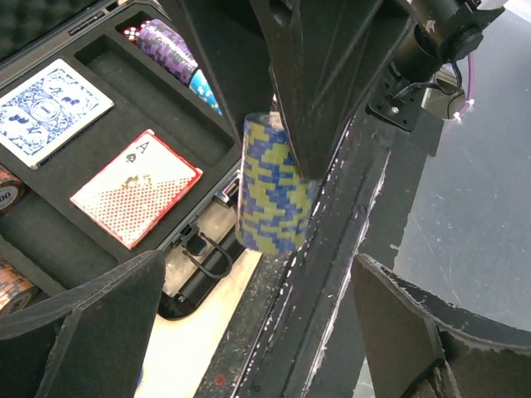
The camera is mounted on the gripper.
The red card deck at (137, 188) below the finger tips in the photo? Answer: No.
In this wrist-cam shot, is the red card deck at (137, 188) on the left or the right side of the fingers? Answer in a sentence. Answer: Relative to the gripper, the red card deck at (137, 188) is on the left.
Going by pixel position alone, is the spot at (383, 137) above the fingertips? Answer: Yes.
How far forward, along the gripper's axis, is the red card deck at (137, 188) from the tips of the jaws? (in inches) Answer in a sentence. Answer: The fingertips would draw level with the red card deck at (137, 188) after a forward move of 5.3 in.
